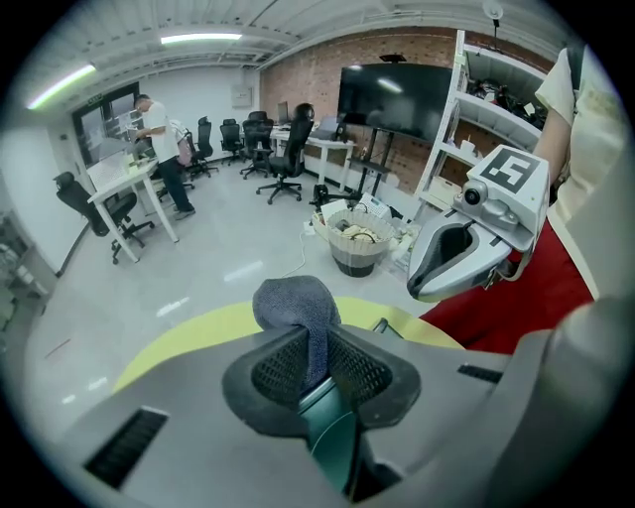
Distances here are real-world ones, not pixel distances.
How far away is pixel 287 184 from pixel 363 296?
187.6 centimetres

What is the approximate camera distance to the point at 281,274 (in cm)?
114.1

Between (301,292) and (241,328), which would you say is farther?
(241,328)

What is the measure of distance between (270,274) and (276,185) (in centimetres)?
148.1

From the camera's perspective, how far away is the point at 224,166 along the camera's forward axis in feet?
10.48

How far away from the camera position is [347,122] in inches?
58.06

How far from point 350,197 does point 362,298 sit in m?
1.48

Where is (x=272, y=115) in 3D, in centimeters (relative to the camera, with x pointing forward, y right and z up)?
(306.3, -111.3, 355.4)

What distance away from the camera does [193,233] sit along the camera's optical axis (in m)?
1.35

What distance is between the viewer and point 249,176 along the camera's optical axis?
2663mm

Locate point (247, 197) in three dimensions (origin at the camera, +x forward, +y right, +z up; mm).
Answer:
(1978, -960, 765)

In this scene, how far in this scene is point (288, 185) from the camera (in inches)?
83.78

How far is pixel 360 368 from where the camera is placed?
0.07m

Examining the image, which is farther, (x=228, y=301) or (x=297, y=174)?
(x=297, y=174)

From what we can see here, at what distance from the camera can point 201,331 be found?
0.541 feet

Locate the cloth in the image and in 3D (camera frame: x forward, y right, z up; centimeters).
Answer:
[295,306], at (9.8, -1.3, -3.7)

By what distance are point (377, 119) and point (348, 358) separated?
1939 millimetres

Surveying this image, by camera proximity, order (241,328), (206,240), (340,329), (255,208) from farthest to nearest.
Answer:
(255,208) > (206,240) > (241,328) > (340,329)
